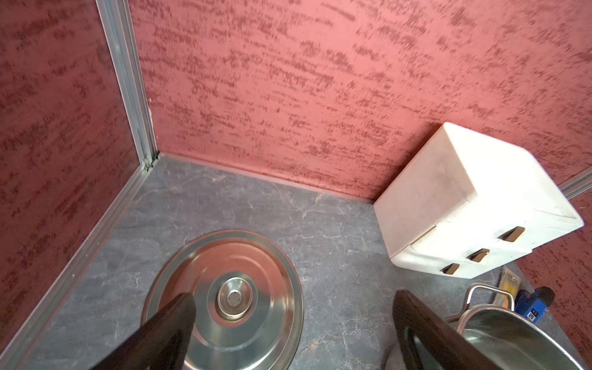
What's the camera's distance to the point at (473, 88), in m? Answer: Relative to the camera, the point at (473, 88) sits at a depth of 0.441 m.
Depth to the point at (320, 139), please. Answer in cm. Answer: Relative to the camera, the point at (320, 139) sits at a depth of 53.2 cm.
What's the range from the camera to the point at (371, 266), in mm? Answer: From the viewpoint of this photo, the point at (371, 266) is 502 mm away.
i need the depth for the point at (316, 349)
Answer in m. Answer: The distance between the lens and the point at (316, 349) is 0.361 m.
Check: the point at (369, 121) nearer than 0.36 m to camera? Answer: No.
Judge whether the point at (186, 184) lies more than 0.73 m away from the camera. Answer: No.
